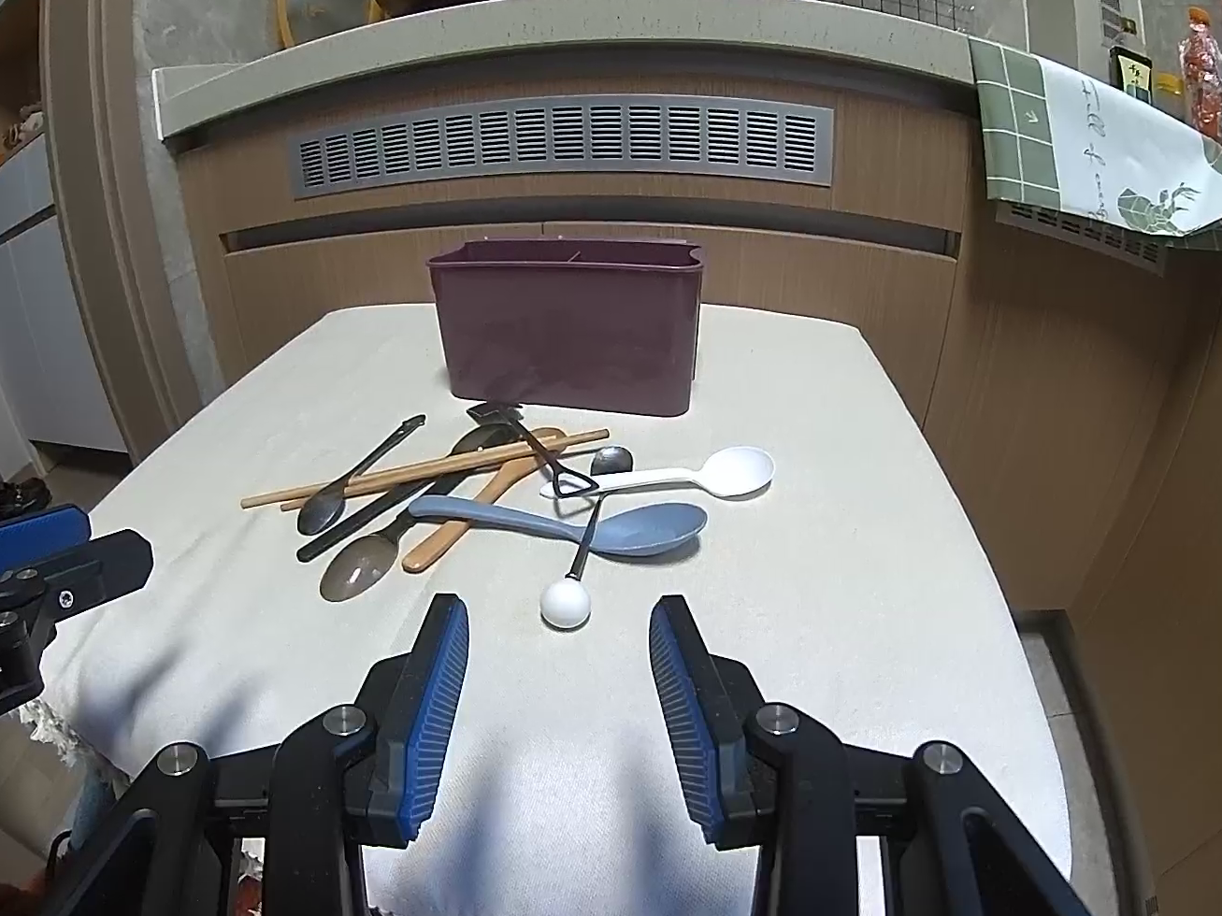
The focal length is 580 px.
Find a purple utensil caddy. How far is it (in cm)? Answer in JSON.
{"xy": [593, 323], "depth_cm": 36.3}
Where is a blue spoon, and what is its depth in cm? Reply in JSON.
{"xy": [650, 530], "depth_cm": 27.7}
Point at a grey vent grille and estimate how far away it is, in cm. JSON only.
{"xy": [676, 134], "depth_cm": 47.9}
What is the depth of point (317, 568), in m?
0.28
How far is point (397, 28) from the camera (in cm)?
44.0
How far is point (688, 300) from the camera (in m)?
0.34
